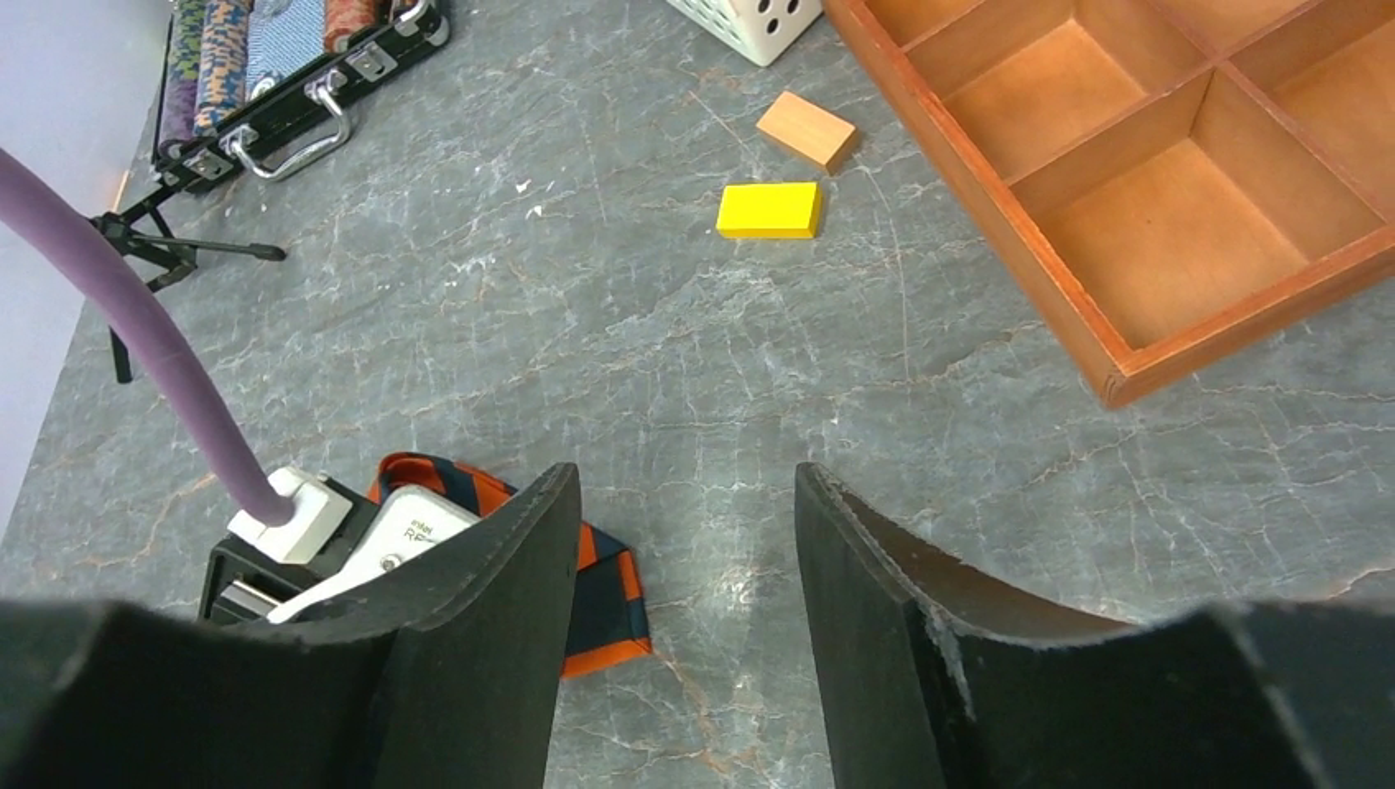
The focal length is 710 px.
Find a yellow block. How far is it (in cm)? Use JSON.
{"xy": [767, 209], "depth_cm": 35.7}
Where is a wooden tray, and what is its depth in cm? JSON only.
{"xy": [1155, 135], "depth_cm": 28.3}
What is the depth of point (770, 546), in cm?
32.1
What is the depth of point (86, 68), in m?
0.73
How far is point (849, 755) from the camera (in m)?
0.10
